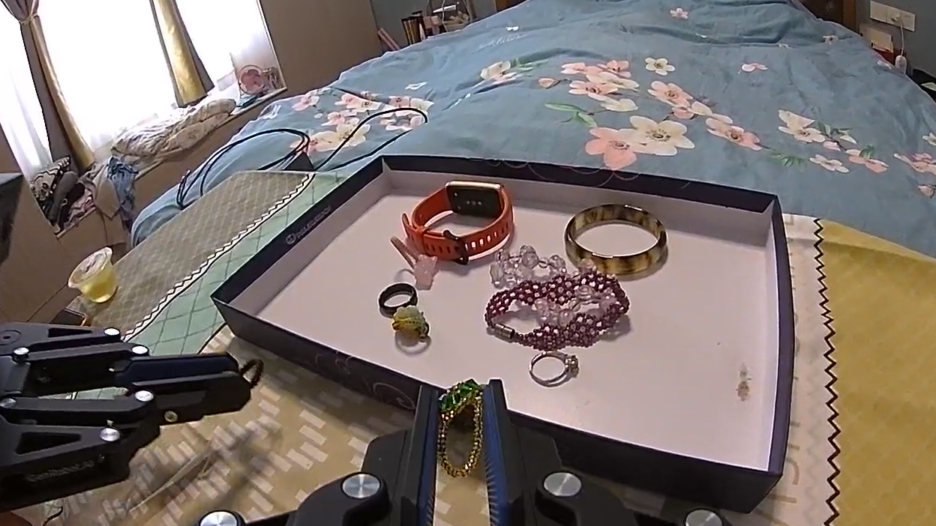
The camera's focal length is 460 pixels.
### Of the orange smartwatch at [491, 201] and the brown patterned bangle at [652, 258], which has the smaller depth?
brown patterned bangle

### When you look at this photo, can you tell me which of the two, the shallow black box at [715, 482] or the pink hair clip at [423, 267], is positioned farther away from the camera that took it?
pink hair clip

